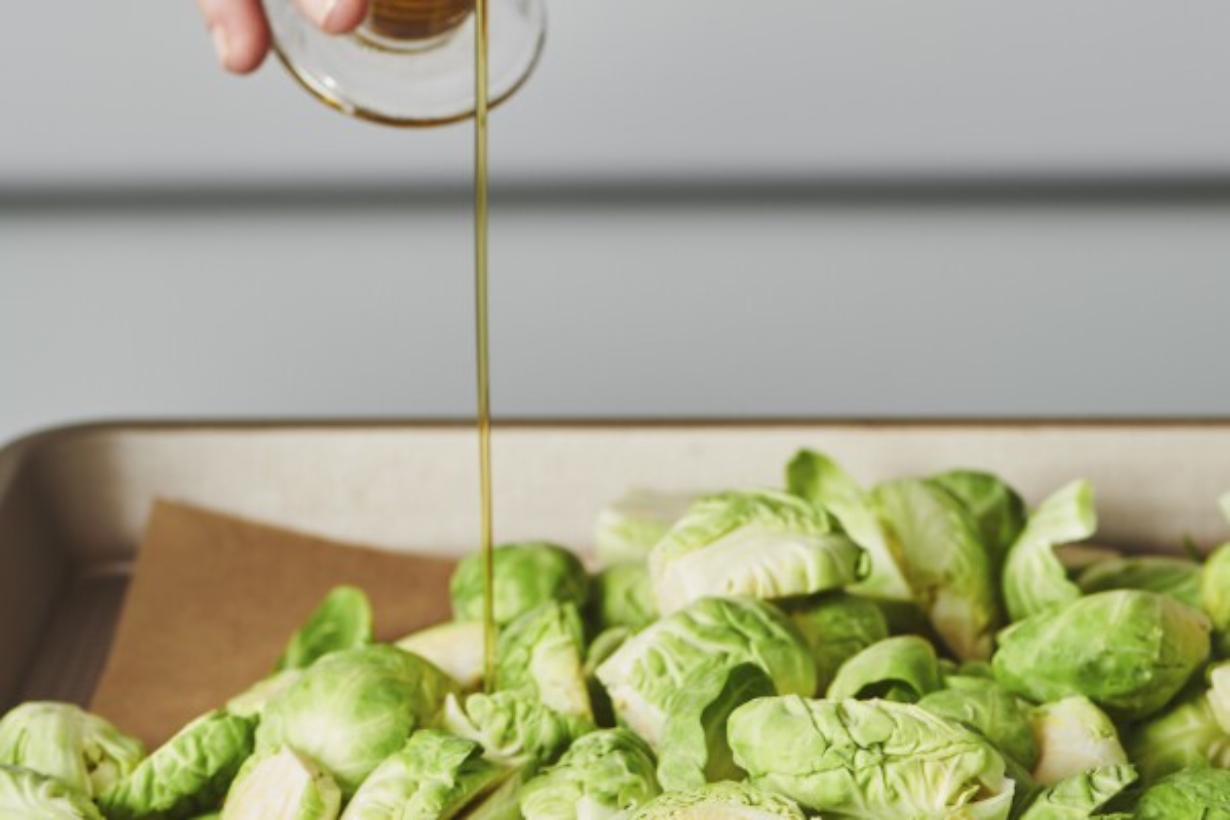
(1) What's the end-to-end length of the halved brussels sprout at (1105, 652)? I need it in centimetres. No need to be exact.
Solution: roughly 4 centimeters
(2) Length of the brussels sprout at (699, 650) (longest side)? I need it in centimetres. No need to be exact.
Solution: roughly 4 centimeters
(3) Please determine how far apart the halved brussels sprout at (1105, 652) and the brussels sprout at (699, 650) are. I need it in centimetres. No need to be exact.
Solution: roughly 8 centimeters
